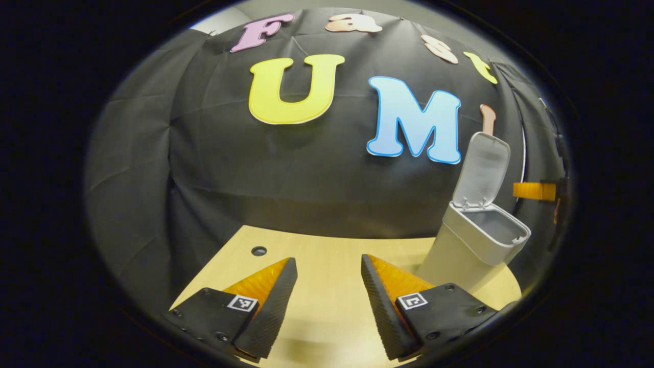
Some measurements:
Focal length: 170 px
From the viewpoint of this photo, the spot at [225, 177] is 0.547 metres away.
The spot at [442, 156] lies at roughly 0.491 metres from the camera.
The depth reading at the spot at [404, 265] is 0.511 metres.
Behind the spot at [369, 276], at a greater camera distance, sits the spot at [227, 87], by 0.326 metres.
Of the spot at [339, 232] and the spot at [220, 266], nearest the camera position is the spot at [220, 266].
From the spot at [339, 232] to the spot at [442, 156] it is 0.526 metres.
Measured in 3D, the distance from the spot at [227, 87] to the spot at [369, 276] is 0.748 metres.
